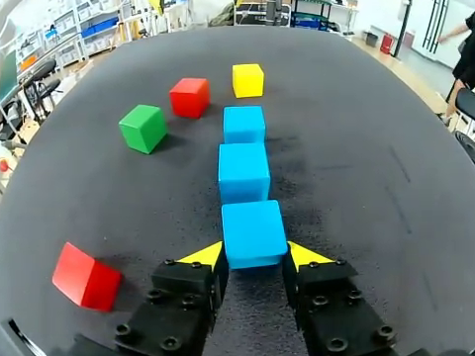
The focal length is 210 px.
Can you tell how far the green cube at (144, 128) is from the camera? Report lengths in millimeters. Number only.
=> 150
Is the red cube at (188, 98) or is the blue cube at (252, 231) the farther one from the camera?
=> red cube
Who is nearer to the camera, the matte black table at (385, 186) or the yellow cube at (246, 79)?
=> matte black table
